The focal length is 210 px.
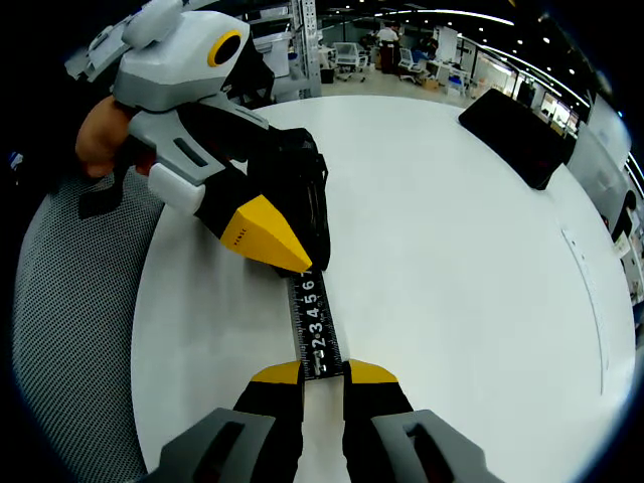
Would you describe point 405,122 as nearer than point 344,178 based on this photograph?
No

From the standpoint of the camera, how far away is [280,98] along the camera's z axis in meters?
1.015

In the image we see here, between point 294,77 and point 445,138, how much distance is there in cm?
112.6

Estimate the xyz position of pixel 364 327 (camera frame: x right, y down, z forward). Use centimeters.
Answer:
(2.8, 5.1, 14.2)

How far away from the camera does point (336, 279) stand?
6.44 inches

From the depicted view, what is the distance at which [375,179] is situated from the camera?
0.735 feet

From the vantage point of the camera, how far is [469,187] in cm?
21.4

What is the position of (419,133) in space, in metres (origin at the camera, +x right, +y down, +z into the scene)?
(0.159, -0.205, 0.291)

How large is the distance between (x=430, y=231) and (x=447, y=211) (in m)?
0.040

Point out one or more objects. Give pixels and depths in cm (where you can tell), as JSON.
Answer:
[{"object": "blade", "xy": [313, 317], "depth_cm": 12.1}, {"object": "case", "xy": [298, 191], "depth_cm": 12.6}, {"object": "grey mesh chair", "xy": [70, 332]}]

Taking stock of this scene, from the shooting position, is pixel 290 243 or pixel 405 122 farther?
pixel 405 122

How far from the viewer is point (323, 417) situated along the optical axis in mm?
109

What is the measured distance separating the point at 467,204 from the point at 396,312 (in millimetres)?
156

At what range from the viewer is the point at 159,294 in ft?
0.535

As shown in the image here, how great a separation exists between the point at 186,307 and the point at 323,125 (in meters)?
0.335

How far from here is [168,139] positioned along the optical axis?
0.084 metres

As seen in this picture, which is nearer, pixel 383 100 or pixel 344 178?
pixel 344 178

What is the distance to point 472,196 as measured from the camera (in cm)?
20.5
